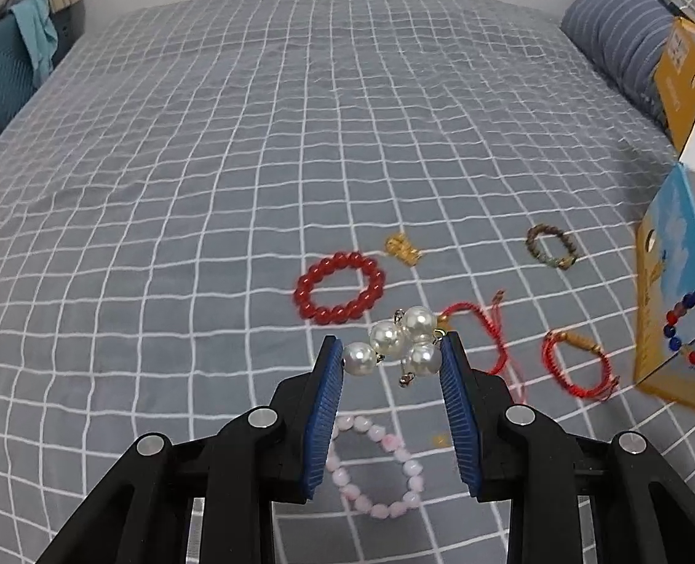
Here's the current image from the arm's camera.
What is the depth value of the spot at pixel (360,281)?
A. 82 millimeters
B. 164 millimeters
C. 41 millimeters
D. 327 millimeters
D. 327 millimeters
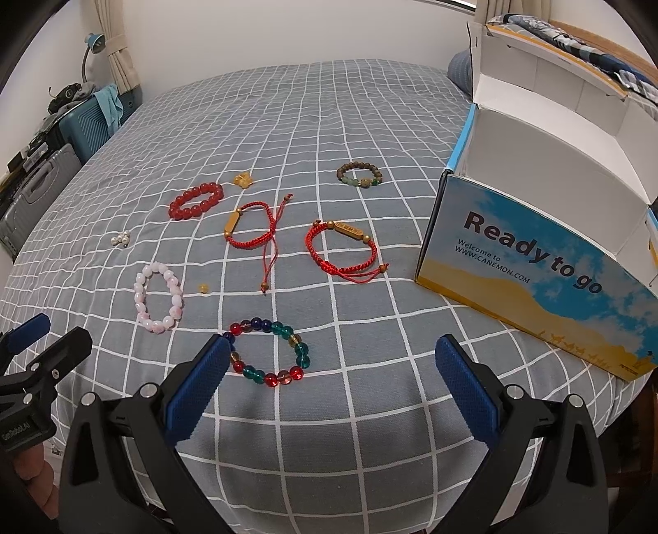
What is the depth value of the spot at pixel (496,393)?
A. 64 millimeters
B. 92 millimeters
A. 64 millimeters
